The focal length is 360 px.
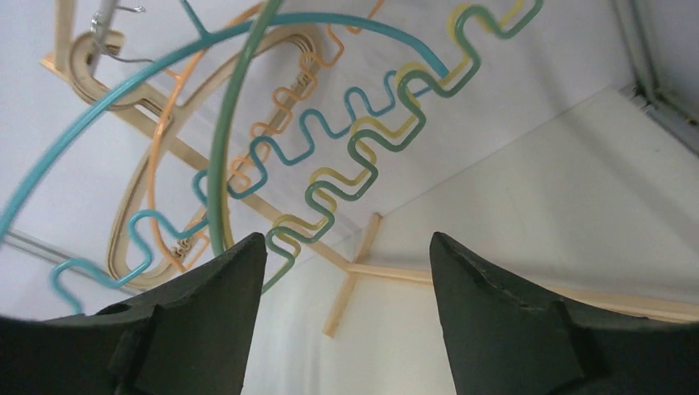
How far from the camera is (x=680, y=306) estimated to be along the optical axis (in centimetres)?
35.4

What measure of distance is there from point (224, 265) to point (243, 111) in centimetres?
55.9

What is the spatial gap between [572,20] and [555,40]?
3.2 cm

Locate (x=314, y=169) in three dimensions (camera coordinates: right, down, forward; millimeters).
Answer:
(-76, -57, 708)

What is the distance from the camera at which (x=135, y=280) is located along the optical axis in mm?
457

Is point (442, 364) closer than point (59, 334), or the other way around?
point (59, 334)

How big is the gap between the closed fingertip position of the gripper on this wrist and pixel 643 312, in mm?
392

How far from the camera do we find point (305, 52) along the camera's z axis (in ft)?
1.661

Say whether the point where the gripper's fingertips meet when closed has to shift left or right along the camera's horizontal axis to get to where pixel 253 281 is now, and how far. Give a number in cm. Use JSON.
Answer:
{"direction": "left", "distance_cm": 3.3}

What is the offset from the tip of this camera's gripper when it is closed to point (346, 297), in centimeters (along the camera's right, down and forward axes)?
(-1.1, 18.7, 57.6)

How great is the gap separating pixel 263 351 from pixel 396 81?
0.653 metres

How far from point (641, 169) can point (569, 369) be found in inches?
22.01

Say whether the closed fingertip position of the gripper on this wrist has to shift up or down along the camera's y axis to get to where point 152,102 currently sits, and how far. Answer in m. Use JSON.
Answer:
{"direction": "up", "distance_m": 0.131}

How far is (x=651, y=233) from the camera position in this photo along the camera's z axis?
1.410 ft

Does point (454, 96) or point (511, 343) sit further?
point (454, 96)

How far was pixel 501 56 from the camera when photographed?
559mm

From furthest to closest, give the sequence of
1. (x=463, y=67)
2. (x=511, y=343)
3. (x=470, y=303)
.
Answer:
(x=463, y=67)
(x=470, y=303)
(x=511, y=343)

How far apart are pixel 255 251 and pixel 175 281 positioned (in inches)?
1.45

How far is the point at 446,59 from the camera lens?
0.562 m

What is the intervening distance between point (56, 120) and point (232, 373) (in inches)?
28.31

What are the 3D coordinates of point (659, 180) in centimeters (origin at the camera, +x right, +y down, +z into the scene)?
(40.0, -2.2, 45.7)

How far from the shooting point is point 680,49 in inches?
18.33

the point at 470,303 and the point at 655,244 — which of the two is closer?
the point at 470,303

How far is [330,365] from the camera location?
2.150 ft

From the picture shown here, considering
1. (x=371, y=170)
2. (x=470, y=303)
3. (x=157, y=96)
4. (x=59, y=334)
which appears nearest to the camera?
(x=59, y=334)

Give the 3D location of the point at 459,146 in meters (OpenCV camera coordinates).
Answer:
(0.203, -0.097, 0.676)

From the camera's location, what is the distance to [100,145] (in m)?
0.645
